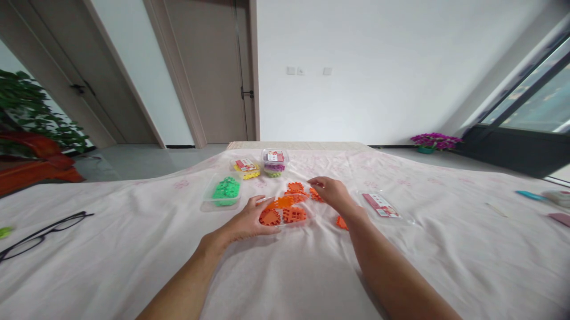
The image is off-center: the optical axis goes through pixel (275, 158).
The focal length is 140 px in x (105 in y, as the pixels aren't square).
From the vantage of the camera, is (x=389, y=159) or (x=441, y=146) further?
(x=441, y=146)

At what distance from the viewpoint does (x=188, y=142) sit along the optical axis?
6.295ft

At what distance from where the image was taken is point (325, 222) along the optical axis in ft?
1.238

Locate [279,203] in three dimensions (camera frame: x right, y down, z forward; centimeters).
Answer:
(1.2, 18.0, 41.6)

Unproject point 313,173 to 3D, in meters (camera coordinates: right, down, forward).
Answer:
(0.169, 0.092, 0.623)

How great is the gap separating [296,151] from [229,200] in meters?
0.544

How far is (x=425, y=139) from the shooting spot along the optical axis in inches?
80.03

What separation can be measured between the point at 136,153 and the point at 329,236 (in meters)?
2.676

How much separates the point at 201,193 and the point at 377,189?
646mm

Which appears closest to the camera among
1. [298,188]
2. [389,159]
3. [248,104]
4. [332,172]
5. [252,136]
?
[298,188]

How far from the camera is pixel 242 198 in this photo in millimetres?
460

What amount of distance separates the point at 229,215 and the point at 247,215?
5.00 inches

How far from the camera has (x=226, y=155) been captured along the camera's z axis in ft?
2.563

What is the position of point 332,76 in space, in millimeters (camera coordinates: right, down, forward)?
(628, -1196, 1532)

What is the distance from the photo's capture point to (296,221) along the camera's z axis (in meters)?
0.361

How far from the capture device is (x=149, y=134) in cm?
195.4

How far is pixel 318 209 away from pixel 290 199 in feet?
0.317

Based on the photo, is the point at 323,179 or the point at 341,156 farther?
the point at 341,156

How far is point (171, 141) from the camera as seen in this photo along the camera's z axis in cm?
192.8

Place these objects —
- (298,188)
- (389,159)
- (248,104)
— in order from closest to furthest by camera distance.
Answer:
(298,188) < (389,159) < (248,104)

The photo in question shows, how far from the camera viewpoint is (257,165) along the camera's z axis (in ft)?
1.958

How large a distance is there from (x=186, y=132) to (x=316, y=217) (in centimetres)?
211.6

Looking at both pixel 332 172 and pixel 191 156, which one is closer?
pixel 332 172
